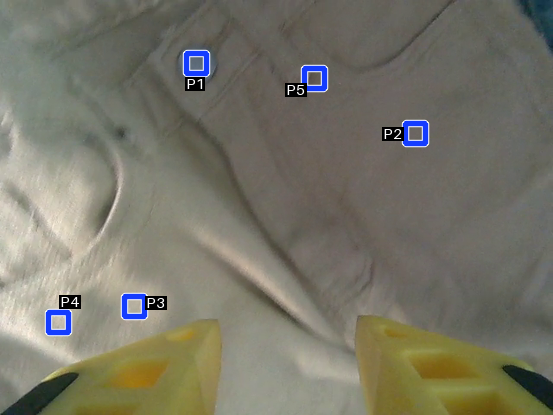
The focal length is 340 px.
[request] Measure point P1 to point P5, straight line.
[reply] 64 millimeters
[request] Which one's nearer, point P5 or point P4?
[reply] Point P4
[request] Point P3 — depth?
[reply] 165 millimeters
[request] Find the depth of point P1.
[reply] 170 millimeters
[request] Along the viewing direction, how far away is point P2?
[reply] 213 millimeters
